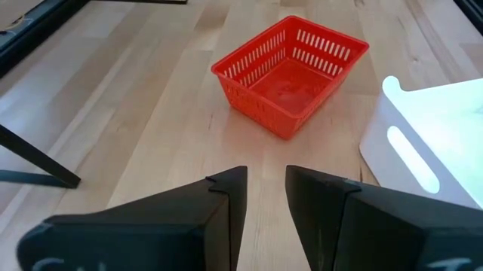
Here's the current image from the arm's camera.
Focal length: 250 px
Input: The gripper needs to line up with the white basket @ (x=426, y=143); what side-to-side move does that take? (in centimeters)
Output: Approximately 12.0 cm to the right.
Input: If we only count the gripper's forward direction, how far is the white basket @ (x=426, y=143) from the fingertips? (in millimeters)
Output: Roughly 64 mm.
